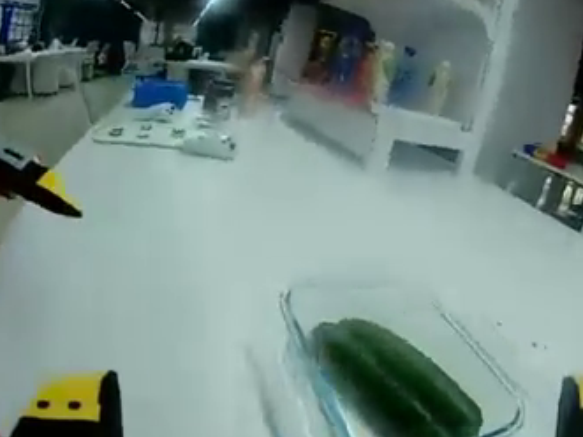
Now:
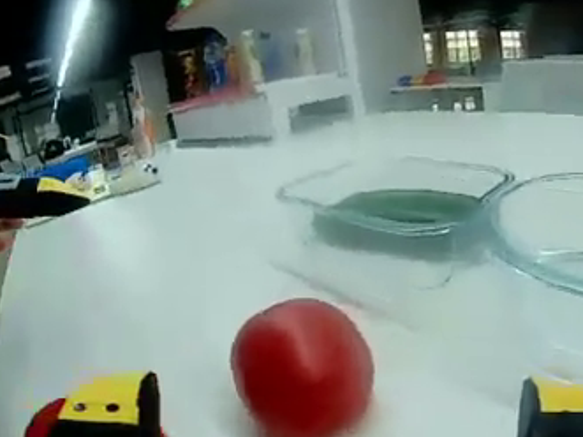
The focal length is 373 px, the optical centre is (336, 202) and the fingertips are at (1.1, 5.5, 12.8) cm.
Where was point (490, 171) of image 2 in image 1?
[509, 390]
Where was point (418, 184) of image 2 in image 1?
[439, 353]
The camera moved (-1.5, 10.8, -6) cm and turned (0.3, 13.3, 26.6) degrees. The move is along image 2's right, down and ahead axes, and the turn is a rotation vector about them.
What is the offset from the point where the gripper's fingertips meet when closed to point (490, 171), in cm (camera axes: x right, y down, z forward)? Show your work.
Same point in image 1: (509, 390)
Lens distortion: too large to triangulate
Depth by eye: about 31.0 cm
Right of the camera: about 13.7 cm
Down from the camera: about -2.7 cm
Offset = (right, down, depth) - fingertips = (13.7, -2.7, 31.0) - (1.1, 5.5, 12.8) = (12.6, -8.2, 18.2) cm
If I closed now, would that point be between the fingertips? no
